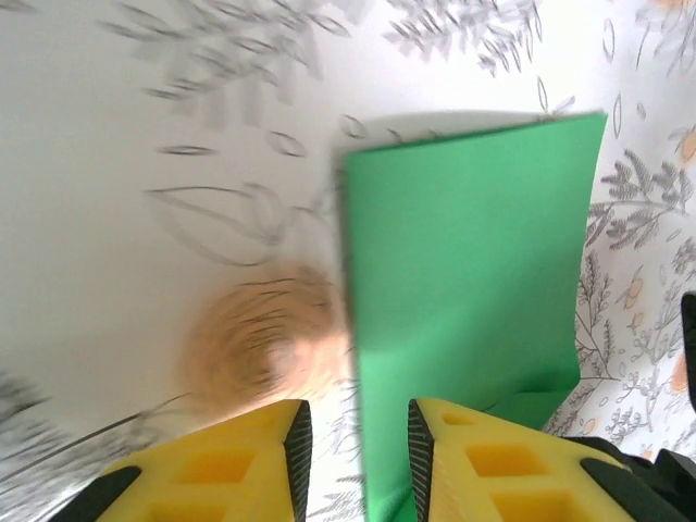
What is the projected distance from the fingertips to the paper located at [468, 283] along the approach direction?
[1] 2.8 centimeters
[2] 3.9 centimeters
[2] 3.9 centimeters
What planar move lines the claw up with the paper located at [468, 283], no forward motion?
[1] left by 3.2 centimeters and up by 1.2 centimeters
[2] right by 3.2 centimeters and up by 1.2 centimeters
[2] right by 3.2 centimeters and up by 1.2 centimeters
